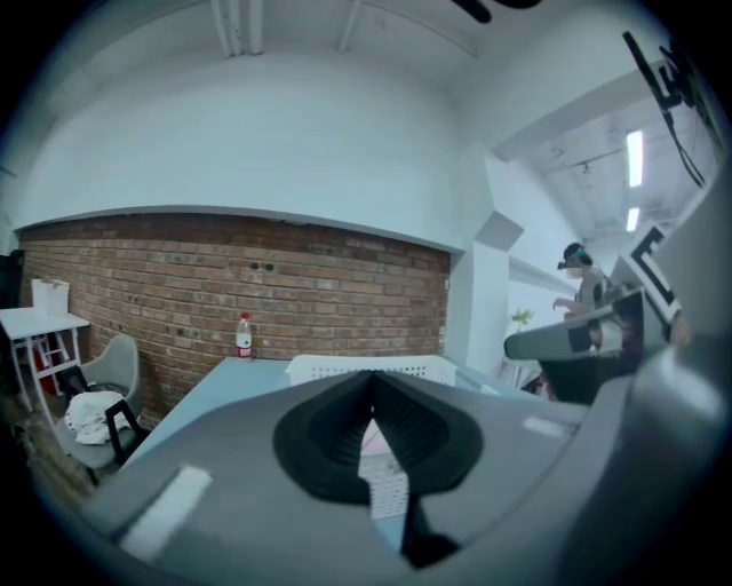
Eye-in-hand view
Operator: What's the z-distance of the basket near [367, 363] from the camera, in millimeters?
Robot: About 378 millimeters
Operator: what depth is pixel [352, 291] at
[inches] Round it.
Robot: About 35 inches
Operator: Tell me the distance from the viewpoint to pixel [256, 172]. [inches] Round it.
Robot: About 23 inches
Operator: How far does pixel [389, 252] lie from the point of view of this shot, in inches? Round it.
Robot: About 38 inches
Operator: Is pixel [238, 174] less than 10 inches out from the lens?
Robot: Nope
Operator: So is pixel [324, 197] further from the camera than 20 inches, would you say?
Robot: Yep
